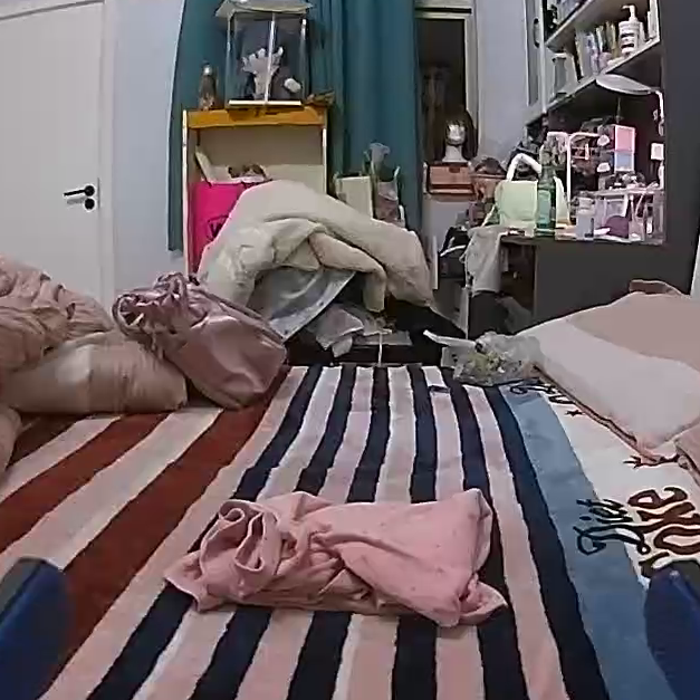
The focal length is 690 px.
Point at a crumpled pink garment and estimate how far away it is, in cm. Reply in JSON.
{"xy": [346, 557], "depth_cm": 57.0}
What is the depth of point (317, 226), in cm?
191.6
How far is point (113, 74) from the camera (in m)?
2.98
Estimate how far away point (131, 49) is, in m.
2.96
